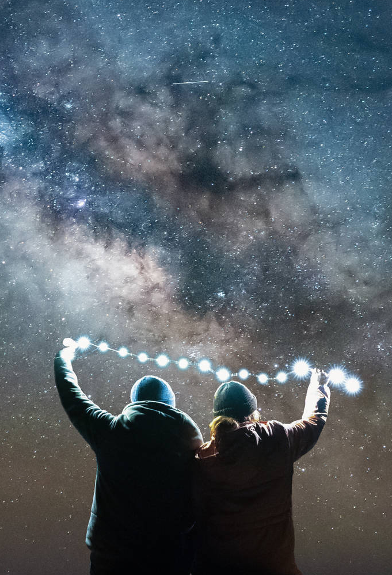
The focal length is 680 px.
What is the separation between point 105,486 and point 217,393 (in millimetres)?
984

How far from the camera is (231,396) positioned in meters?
4.76

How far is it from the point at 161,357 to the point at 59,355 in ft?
4.50

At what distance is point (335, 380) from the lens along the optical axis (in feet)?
17.4

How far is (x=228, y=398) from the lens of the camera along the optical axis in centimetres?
476

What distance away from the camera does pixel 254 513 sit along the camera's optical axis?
4420mm

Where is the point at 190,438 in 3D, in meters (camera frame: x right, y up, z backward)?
(-0.03, -1.04, -4.61)

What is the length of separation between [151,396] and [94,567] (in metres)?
1.15

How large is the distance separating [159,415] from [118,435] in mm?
291

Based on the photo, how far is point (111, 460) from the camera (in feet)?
14.7

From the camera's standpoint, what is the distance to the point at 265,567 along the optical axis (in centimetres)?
441

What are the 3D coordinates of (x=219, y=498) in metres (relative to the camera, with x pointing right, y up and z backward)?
(0.15, -1.39, -4.44)

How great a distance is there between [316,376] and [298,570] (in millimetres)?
1418

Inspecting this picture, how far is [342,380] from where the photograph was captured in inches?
210

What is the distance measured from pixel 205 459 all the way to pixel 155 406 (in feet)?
1.57

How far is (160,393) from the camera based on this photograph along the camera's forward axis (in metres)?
4.76

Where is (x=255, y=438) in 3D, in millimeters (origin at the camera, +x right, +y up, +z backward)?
(392, -1004, -4456)

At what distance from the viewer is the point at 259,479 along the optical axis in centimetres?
443
